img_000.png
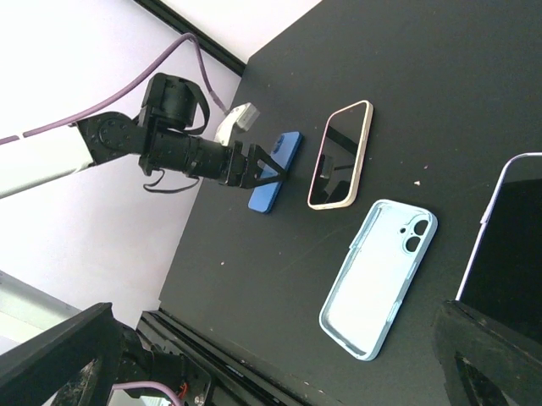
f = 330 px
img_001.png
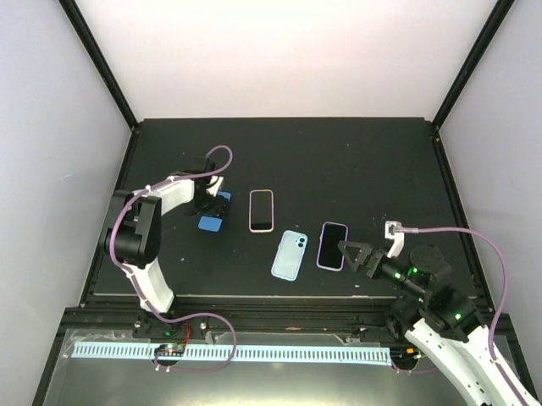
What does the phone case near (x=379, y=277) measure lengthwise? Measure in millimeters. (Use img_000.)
Roughly 153 millimetres.
